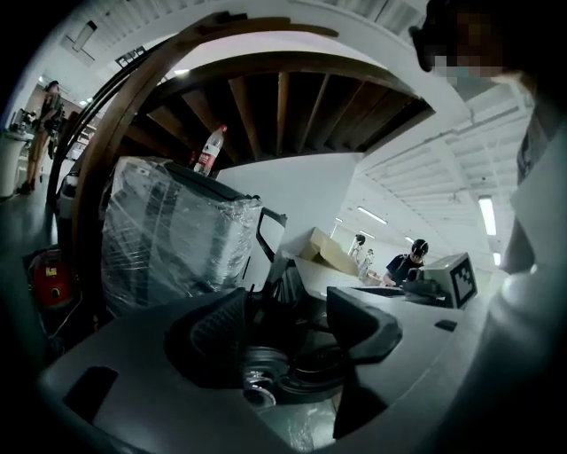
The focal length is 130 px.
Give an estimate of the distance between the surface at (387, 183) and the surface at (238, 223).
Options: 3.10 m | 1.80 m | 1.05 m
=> 3.10 m
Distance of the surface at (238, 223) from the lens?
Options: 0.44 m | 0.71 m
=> 0.44 m
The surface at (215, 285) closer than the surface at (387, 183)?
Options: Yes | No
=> Yes
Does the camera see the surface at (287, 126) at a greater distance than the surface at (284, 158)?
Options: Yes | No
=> No
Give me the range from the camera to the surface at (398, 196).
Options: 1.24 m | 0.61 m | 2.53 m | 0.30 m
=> 2.53 m
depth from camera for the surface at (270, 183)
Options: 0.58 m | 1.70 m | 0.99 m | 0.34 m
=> 1.70 m
